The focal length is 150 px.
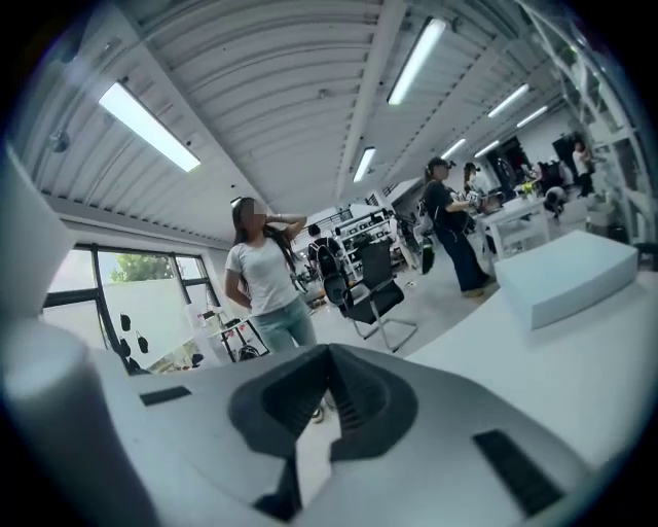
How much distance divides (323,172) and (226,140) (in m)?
2.23

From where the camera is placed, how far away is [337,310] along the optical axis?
10.971ft

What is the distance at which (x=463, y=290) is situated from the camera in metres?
1.51

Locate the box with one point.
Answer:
(565,276)

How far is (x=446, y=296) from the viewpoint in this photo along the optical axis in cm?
172.4

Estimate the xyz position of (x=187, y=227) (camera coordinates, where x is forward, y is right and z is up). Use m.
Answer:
(2.608, -3.062, 0.839)

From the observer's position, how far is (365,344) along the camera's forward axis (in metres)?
1.67

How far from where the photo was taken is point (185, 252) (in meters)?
2.96

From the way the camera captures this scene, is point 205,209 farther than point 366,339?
Yes

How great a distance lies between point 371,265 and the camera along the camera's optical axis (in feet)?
5.55

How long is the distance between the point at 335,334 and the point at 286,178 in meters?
3.08

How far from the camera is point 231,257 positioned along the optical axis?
858 millimetres

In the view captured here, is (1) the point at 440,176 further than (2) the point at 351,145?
No

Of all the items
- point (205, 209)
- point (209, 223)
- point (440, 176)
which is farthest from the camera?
point (209, 223)

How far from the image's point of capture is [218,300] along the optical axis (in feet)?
11.44

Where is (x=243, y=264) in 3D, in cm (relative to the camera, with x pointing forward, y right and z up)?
(86.3, -52.1, 1.8)

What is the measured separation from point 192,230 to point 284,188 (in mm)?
2288

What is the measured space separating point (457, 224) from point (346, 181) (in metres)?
3.45
